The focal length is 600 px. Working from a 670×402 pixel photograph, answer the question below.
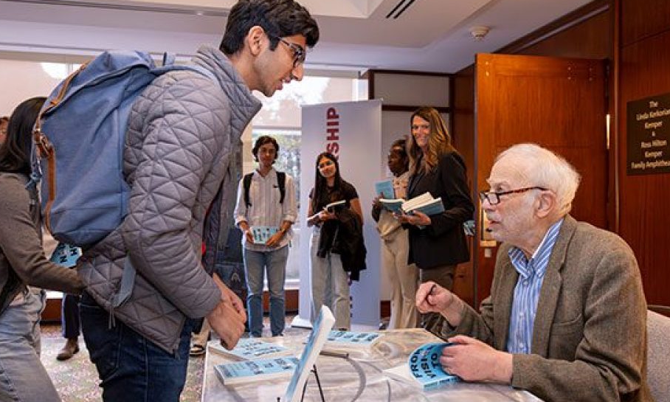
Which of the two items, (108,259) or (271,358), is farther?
(271,358)

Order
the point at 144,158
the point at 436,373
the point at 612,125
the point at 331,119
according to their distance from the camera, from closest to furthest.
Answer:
the point at 144,158
the point at 436,373
the point at 612,125
the point at 331,119

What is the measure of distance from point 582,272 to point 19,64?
5878mm

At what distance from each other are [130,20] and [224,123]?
3730 millimetres

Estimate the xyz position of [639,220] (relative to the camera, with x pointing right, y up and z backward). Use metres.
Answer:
(1.96, -0.12, -3.82)

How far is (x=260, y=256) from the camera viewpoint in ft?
15.4

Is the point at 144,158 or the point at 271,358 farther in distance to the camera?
the point at 271,358

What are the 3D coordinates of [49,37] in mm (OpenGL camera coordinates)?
(-2498, 1425, -5270)

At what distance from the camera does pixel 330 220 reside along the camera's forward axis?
472 cm

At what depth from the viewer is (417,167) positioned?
3.83 metres

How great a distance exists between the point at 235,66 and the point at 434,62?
4.93 m

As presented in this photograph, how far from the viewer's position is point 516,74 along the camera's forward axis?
4139mm

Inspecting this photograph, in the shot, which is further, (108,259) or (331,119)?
(331,119)

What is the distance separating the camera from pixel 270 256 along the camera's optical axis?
15.3 feet

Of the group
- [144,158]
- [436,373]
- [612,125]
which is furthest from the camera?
[612,125]

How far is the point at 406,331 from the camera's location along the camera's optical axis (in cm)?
181

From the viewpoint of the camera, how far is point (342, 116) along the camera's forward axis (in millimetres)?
5411

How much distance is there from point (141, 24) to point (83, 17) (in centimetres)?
41

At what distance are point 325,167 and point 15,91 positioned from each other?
324cm

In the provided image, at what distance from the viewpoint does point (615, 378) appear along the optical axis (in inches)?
50.7

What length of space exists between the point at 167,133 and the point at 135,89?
179 millimetres

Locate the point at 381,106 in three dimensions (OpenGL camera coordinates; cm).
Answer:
(42, 86, -542)

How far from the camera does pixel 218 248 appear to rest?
1.36m
